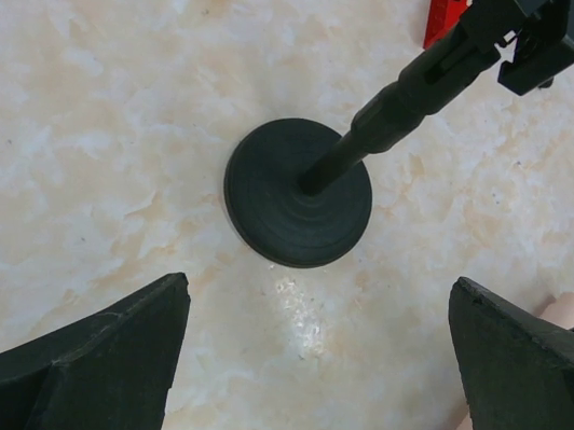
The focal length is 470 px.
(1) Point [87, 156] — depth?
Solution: approximately 30.2 cm
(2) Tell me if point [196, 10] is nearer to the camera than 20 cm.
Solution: no
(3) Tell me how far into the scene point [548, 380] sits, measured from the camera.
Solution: approximately 8.1 cm
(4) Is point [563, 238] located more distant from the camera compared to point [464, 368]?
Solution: yes
